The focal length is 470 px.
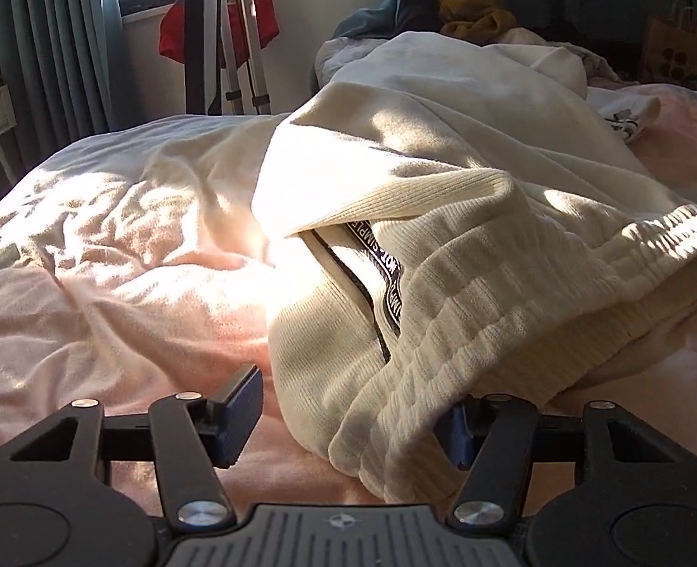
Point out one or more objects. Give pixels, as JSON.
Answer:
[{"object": "cream ribbed knit garment", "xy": [464, 276]}, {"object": "black woven band", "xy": [389, 281]}]

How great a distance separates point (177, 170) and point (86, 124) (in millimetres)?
1344

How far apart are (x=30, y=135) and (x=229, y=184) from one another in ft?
5.12

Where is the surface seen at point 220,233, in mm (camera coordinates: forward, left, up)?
(361, 100, 39)

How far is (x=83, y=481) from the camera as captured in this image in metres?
0.06

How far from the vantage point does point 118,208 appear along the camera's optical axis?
38.3cm

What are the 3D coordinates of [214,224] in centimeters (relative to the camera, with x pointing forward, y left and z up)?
(36.9, 10.8, 4.7)

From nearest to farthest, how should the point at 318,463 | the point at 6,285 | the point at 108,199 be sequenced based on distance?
the point at 318,463, the point at 6,285, the point at 108,199

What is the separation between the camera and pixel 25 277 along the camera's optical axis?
30.8cm

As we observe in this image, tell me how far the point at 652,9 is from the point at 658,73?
0.36 metres

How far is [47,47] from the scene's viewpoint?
127.4 cm

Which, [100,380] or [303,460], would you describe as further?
[100,380]

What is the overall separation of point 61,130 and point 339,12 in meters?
1.09

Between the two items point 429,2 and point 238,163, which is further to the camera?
point 429,2

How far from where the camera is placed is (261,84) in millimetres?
1243

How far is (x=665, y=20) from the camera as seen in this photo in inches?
47.49

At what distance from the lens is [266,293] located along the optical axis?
288 millimetres

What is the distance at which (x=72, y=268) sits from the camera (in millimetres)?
316
